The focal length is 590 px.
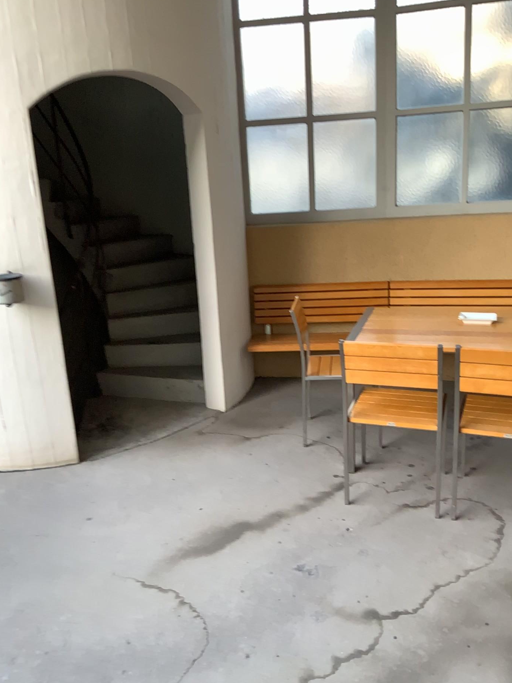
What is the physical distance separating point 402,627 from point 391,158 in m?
3.41

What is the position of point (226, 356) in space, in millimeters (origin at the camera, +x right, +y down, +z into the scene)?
(-211, 112, 4296)

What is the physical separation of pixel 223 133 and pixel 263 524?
2.75 metres

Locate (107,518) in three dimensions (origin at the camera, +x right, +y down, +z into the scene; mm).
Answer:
(-725, 861, 2896)

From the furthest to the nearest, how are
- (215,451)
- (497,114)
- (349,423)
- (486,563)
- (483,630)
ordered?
(497,114) → (215,451) → (349,423) → (486,563) → (483,630)

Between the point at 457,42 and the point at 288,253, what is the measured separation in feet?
6.25

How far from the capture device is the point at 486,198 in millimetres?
4366

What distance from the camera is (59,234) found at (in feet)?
16.1

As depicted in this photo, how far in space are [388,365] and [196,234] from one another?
5.95 feet

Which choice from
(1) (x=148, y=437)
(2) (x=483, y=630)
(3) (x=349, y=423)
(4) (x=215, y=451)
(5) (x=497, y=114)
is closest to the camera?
(2) (x=483, y=630)

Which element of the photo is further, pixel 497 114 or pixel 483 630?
pixel 497 114

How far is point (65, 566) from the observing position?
2544mm

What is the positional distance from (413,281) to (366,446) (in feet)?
5.15

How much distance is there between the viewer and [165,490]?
3.14 meters

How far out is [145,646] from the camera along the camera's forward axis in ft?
6.82

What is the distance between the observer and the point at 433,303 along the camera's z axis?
13.8 feet

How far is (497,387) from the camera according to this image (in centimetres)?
253

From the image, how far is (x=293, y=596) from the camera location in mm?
2285

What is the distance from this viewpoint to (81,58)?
307 cm

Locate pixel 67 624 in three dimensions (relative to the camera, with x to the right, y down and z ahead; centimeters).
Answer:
(-69, 104, 220)

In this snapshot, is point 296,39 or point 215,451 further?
point 296,39

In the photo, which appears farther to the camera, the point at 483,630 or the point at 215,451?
the point at 215,451

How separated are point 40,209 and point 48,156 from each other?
1472 mm
